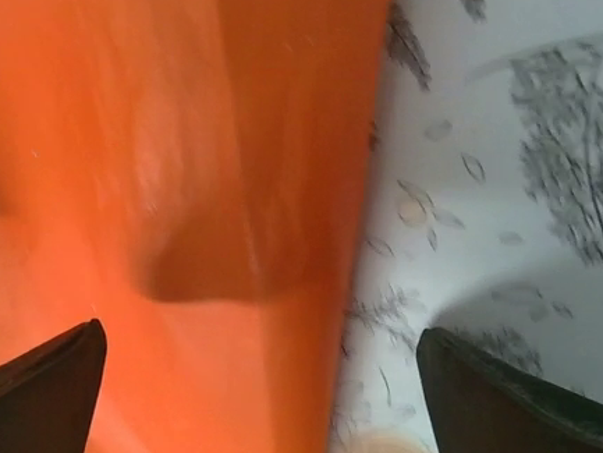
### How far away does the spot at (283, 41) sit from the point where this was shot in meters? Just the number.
0.109

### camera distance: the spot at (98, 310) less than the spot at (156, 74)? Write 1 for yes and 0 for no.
0

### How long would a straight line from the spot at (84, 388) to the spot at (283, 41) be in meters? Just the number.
0.092

